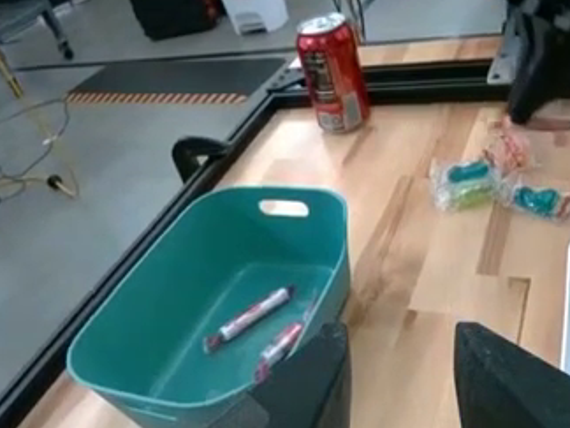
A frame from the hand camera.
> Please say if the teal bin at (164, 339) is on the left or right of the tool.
left
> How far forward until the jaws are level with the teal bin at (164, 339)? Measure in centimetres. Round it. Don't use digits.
thirty centimetres
